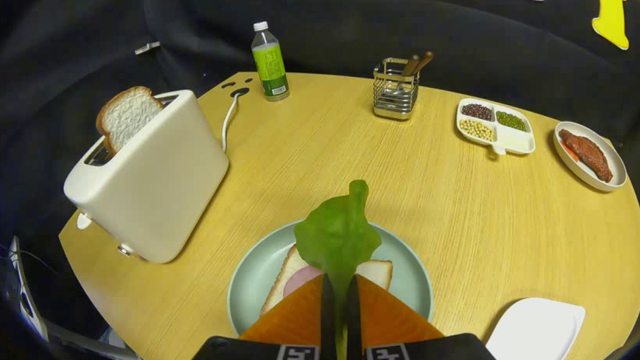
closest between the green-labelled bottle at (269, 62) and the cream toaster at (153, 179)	The cream toaster
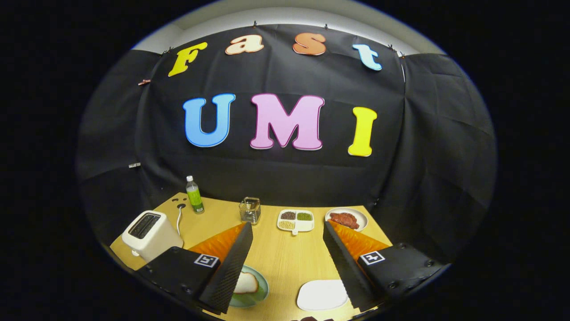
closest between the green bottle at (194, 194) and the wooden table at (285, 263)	The wooden table
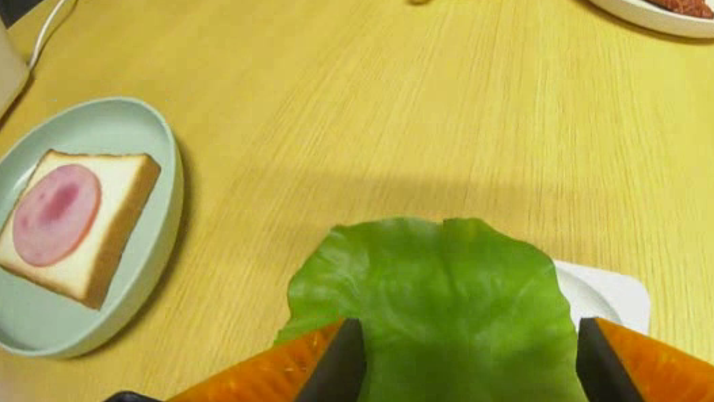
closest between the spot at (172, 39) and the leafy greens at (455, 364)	The leafy greens at (455, 364)
